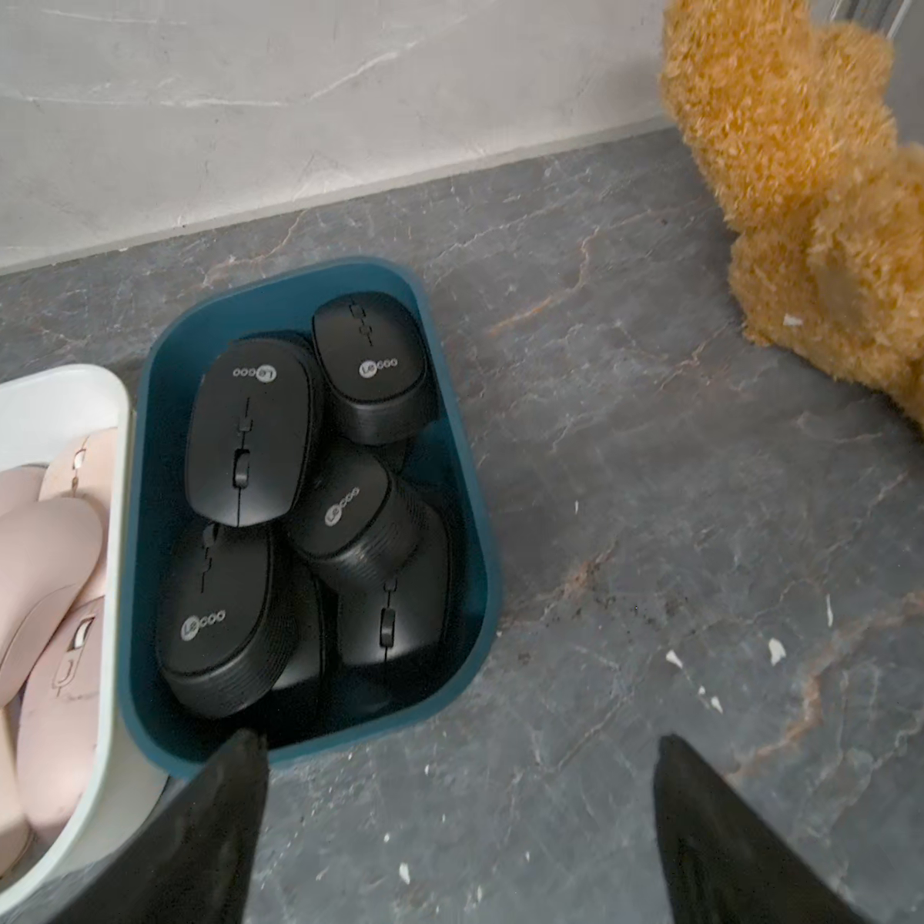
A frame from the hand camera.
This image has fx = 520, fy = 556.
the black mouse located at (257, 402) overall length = 0.09 m.
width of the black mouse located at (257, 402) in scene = 0.06 m.
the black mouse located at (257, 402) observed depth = 0.25 m.
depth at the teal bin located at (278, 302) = 0.32 m.
